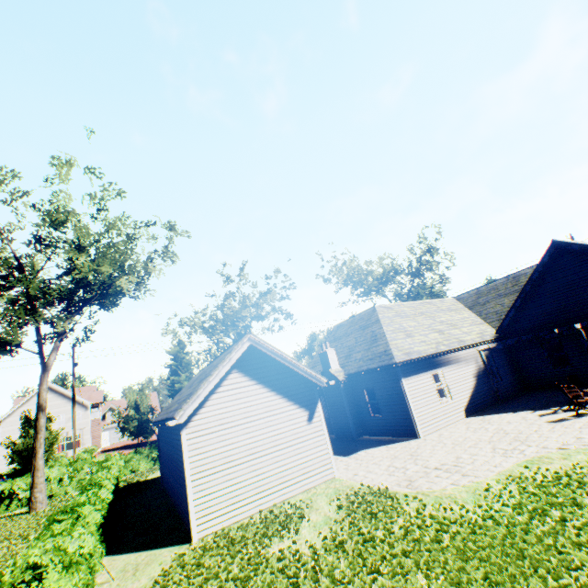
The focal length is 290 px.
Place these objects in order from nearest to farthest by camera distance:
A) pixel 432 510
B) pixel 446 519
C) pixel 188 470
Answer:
pixel 446 519 < pixel 432 510 < pixel 188 470

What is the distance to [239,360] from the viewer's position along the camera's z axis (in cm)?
1095

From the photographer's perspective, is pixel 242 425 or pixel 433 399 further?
pixel 433 399

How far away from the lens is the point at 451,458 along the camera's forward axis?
32.6 ft

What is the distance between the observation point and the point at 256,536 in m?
7.86

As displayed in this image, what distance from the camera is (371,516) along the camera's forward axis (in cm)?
734

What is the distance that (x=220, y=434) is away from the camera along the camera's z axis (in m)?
9.77

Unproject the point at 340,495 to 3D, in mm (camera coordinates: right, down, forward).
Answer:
(1446, 6286, 9164)

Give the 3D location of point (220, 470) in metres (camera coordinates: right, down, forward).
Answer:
(-2.35, 5.63, 9.36)

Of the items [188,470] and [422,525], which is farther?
[188,470]

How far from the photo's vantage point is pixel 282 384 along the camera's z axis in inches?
448

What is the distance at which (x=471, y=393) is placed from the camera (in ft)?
52.7

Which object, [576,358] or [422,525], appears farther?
[576,358]

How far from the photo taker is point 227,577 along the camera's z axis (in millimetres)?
6184

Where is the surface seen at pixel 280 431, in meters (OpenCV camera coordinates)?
(-0.48, 4.99, 10.68)

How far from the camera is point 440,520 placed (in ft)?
20.9

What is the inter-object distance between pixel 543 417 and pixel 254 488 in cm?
1183

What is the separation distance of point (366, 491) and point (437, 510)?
2577 mm

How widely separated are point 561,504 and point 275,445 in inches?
300

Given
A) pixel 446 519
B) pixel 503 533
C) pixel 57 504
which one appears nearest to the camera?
pixel 503 533

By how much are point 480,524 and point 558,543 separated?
129 centimetres

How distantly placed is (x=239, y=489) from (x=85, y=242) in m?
23.0

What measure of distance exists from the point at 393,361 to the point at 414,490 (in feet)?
21.6
